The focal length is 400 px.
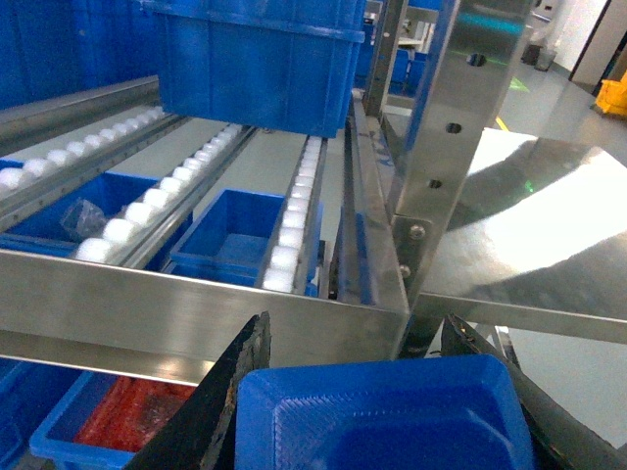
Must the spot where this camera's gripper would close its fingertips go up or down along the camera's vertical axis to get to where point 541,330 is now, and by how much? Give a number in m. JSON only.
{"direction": "down", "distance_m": 0.079}

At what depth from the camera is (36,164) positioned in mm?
428

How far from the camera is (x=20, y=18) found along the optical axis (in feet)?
1.770

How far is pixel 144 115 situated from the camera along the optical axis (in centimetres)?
66.0

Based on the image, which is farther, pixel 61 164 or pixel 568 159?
pixel 568 159

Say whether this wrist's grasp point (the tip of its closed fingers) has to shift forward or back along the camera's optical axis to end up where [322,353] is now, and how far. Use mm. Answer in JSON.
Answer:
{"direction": "forward", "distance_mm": 159}

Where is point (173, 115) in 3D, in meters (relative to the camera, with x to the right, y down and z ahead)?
(-0.276, -0.243, 0.733)

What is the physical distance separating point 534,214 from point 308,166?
0.395 meters

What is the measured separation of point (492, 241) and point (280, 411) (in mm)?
574

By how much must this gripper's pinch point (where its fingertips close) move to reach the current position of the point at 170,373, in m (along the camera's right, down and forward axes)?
(-0.116, 0.068, 0.180)

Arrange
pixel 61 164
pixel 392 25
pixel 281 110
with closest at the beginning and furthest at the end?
1. pixel 61 164
2. pixel 281 110
3. pixel 392 25

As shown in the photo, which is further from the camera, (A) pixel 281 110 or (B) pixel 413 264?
(A) pixel 281 110

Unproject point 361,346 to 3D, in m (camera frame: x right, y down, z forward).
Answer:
(0.024, 0.065, 0.255)

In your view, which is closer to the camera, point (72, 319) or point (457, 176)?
point (72, 319)

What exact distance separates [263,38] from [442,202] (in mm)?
439

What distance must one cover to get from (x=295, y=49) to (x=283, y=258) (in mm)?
419

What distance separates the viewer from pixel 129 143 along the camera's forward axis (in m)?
0.592

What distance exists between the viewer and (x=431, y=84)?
276 millimetres

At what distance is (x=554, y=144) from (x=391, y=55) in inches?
17.36

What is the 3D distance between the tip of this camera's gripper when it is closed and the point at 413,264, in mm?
290

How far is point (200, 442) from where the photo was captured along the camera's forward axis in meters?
0.059

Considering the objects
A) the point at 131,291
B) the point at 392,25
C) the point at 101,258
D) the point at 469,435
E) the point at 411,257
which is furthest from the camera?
the point at 392,25

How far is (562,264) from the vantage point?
55.1 centimetres

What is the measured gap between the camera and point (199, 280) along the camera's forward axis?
25.1 centimetres

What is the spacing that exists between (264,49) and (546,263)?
0.525 m

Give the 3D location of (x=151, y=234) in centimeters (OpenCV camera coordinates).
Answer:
(-15.9, -1.0, 36.7)

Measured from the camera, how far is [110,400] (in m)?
0.675
